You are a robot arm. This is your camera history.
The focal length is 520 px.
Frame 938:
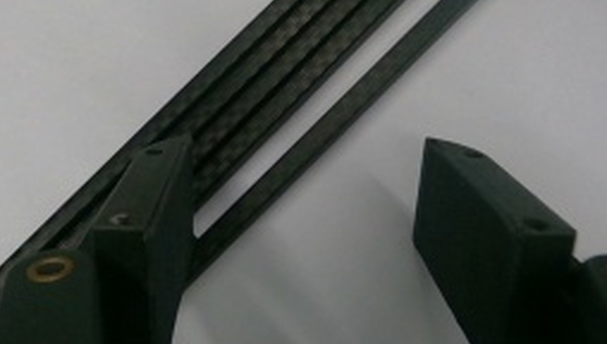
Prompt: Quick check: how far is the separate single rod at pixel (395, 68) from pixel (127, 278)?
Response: The direct distance between the separate single rod at pixel (395, 68) and pixel (127, 278) works out to 8.3 centimeters.

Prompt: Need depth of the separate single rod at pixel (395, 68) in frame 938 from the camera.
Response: Looking through the camera, the separate single rod at pixel (395, 68) in frame 938 is about 12.5 centimeters away.

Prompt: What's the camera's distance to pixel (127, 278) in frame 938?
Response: The depth of pixel (127, 278) in frame 938 is 6.6 centimeters.

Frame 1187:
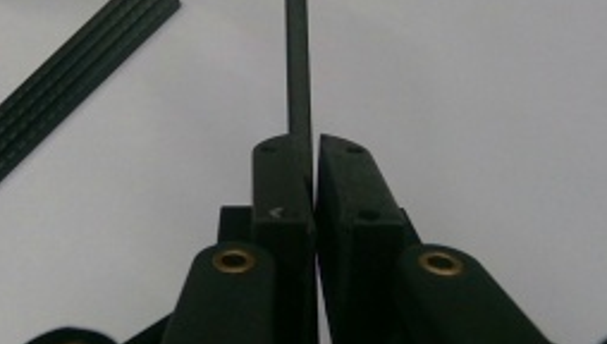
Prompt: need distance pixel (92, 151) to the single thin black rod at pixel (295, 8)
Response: Pixel (92, 151) and the single thin black rod at pixel (295, 8) sit about 10.2 centimeters from each other.

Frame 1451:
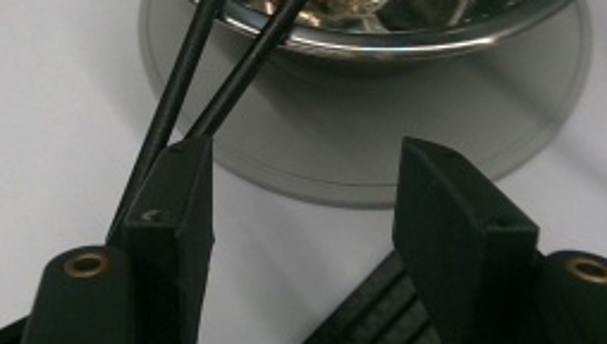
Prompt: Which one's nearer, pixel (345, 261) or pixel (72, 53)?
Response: Comparing pixel (345, 261) and pixel (72, 53), the smaller distance from the camera belongs to pixel (345, 261).

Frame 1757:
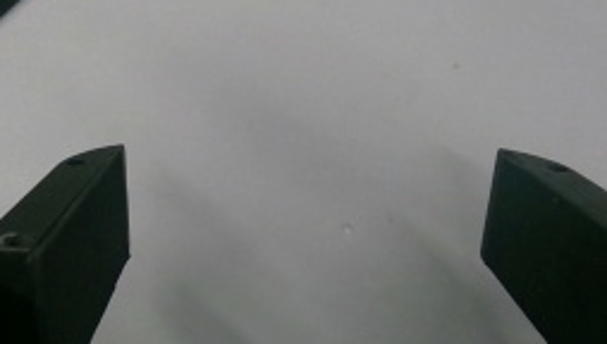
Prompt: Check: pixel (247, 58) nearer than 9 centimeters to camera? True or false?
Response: False.

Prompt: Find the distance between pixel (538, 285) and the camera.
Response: The depth of pixel (538, 285) is 8.5 centimeters.

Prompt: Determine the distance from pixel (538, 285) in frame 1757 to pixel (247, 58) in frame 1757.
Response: The vector from pixel (538, 285) in frame 1757 to pixel (247, 58) in frame 1757 has a length of 9.0 centimeters.

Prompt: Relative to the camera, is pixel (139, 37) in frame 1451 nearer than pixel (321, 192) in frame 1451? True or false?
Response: False.

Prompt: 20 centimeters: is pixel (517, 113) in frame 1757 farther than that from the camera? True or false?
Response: False.

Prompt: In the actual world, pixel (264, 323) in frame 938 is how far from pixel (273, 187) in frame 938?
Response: The distance separating pixel (264, 323) in frame 938 and pixel (273, 187) in frame 938 is roughly 2.8 centimeters.

